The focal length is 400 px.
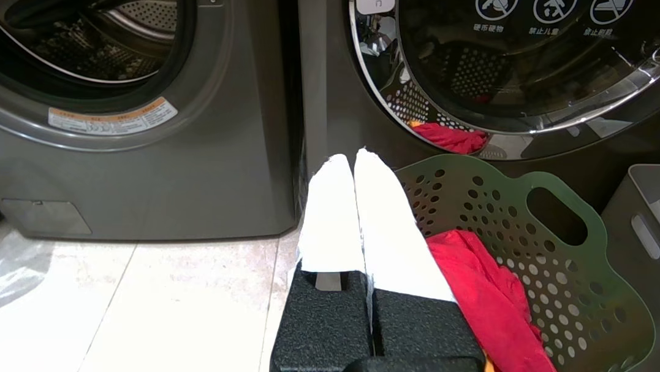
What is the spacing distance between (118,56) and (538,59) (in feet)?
3.107

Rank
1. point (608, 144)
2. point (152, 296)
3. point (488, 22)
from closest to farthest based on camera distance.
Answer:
1. point (488, 22)
2. point (608, 144)
3. point (152, 296)

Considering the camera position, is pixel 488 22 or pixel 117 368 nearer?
pixel 488 22

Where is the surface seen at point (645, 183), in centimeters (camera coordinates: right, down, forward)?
(55.5, -0.5, 70.4)

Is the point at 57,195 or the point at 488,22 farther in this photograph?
the point at 57,195

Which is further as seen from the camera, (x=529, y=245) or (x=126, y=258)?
(x=126, y=258)

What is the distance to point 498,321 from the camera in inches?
25.12

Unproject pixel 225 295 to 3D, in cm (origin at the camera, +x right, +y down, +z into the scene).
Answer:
(-21.7, 22.6, 81.6)

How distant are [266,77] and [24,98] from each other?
423 mm

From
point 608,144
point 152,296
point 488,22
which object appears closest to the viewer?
point 488,22

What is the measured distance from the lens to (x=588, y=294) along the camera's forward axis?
56.9 centimetres

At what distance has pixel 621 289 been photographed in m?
0.522

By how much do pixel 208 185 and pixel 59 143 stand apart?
10.59 inches

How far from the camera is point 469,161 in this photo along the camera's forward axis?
0.678m

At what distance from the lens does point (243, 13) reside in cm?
56.6

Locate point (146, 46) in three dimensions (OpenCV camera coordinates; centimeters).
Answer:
(-49.2, -37.4, 104.1)

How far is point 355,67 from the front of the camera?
590 mm

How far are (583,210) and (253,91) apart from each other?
51.8 cm

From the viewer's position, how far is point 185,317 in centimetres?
78.1

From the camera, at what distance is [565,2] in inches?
20.42

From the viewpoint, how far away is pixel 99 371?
704mm

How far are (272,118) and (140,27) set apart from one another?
0.602m

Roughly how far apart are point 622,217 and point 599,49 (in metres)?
0.300
